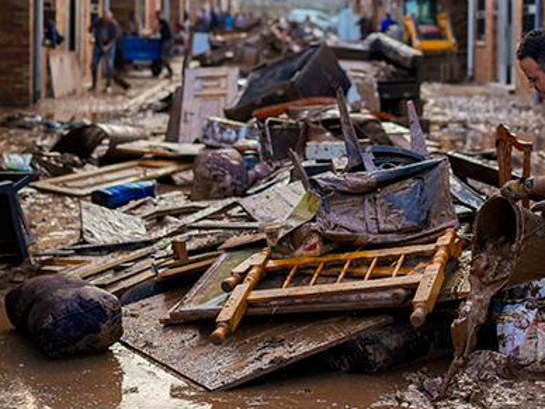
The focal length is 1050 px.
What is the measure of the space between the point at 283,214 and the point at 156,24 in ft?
111

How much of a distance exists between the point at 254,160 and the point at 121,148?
1850 mm

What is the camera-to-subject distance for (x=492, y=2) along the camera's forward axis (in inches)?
1036

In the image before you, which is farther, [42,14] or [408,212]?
[42,14]

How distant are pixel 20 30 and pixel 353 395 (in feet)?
53.9

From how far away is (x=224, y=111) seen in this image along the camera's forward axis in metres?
13.2

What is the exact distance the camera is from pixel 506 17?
25.6 meters

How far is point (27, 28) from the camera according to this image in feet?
64.9

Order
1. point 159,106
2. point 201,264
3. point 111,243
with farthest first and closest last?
1. point 159,106
2. point 111,243
3. point 201,264

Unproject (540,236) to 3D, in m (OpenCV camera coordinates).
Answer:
(1.18, 0.14, 4.57)

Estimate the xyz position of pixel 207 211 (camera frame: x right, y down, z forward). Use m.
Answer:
(-0.51, 0.05, 8.29)

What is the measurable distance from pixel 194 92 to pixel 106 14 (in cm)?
1175

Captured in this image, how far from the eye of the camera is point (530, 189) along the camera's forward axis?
426 cm

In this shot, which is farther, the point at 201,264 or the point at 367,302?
the point at 201,264

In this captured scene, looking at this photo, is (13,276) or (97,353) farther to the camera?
(13,276)

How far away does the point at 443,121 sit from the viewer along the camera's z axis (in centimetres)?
1703

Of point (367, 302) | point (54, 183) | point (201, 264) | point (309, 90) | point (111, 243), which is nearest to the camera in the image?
point (367, 302)

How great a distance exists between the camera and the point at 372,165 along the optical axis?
6704 millimetres

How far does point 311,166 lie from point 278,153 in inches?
77.7

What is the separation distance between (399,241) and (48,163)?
250 inches

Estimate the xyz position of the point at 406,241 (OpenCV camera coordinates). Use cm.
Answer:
(73, 20, 568)

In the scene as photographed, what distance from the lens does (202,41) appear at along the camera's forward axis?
28.9 meters

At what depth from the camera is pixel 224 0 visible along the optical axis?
78.3 metres
